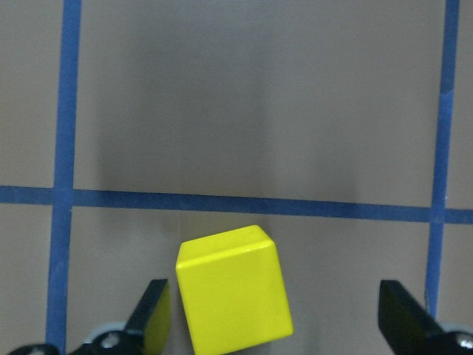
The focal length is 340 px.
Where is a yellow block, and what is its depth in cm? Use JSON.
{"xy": [233, 288], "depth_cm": 16.3}
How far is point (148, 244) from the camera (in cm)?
20.4
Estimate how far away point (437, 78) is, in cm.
22.0
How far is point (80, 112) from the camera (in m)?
0.20
